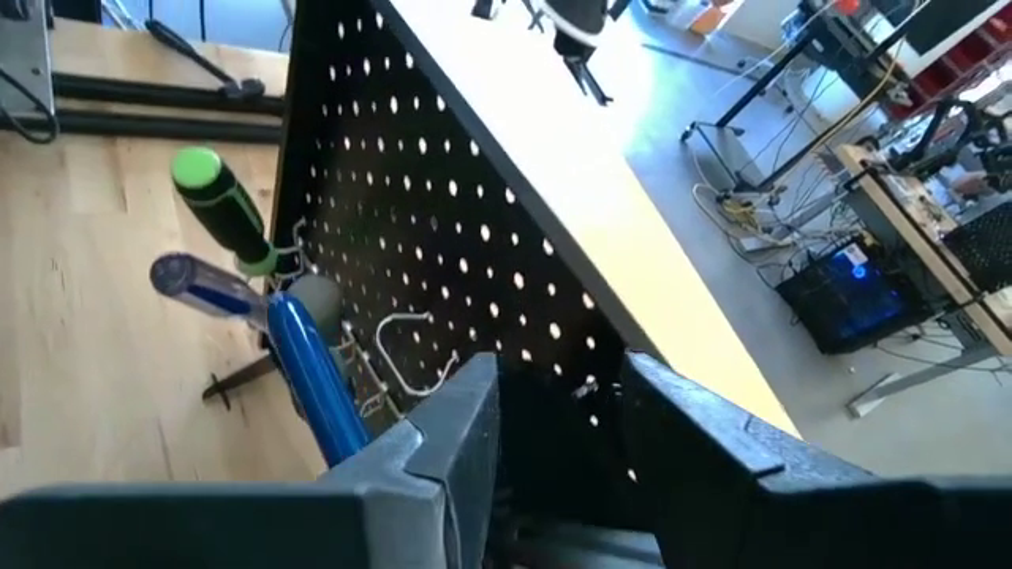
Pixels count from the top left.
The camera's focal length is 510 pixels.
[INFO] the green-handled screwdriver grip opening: 28 mm
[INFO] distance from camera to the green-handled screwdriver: 252 mm
